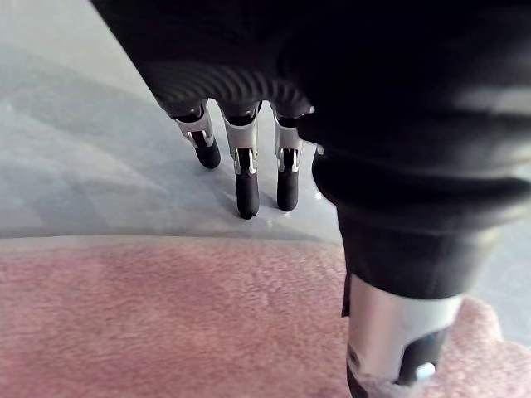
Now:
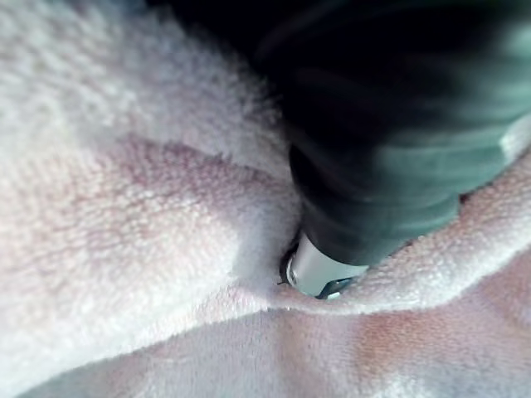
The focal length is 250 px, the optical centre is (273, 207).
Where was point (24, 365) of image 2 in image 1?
out of view
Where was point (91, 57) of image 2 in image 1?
out of view
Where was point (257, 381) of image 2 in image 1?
out of view
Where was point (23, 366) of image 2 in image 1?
out of view
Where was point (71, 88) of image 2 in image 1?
out of view
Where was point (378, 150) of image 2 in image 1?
moved
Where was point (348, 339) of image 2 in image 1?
out of view
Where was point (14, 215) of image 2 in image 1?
out of view
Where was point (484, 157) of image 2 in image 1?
out of view
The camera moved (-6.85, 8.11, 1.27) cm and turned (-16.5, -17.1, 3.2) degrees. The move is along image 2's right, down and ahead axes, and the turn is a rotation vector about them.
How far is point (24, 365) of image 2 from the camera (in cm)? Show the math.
In image 1: out of view, so can't triangulate
Depth ≈ 7.6 cm
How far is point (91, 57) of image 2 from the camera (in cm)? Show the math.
In image 1: out of view, so can't triangulate
Depth ≈ 5.2 cm
